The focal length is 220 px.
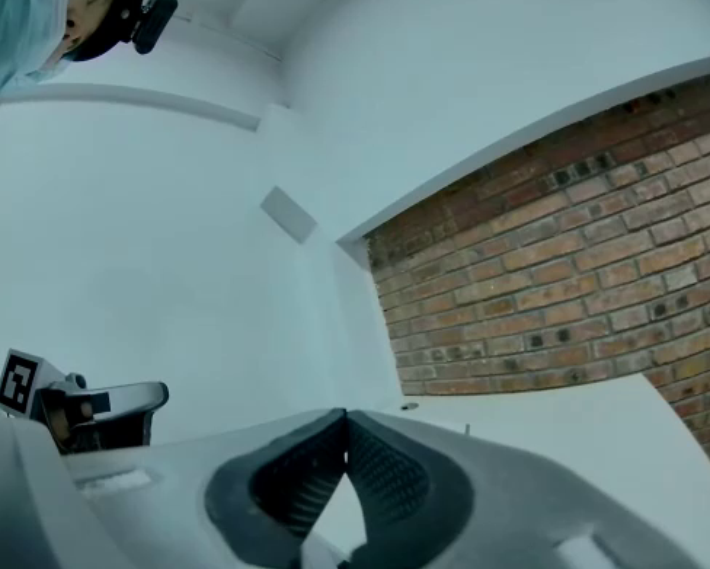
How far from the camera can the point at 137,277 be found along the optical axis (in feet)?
1.61

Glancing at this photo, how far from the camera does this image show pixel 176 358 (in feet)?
1.65

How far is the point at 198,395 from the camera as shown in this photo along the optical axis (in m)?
0.51

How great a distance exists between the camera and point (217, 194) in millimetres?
750

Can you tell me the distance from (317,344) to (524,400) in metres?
0.72

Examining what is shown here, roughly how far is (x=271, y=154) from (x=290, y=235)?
364 millimetres

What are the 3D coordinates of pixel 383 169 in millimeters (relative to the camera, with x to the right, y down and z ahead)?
(99, -389, 708)

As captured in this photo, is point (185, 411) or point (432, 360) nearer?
point (185, 411)

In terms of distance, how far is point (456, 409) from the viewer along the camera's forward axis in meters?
0.59

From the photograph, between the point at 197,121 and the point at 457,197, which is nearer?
the point at 457,197

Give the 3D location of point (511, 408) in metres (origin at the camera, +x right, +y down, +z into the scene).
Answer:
(0.435, 0.328, 0.485)

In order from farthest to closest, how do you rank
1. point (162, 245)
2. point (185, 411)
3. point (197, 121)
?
point (197, 121) > point (162, 245) > point (185, 411)

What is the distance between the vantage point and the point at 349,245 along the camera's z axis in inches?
36.36

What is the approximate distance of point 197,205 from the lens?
2.239ft

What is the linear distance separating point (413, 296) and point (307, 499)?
2.577 ft

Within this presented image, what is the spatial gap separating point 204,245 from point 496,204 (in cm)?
96.4

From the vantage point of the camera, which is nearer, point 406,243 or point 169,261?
point 169,261

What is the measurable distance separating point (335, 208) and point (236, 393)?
76.2 cm

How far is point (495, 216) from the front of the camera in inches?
24.30

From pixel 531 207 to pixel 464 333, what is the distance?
17.34 inches

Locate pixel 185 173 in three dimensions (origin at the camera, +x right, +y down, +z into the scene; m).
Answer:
(-0.650, -0.447, 0.679)

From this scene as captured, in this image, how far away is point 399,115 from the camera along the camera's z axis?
650 mm

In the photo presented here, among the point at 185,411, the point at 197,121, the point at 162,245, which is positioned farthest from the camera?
the point at 197,121
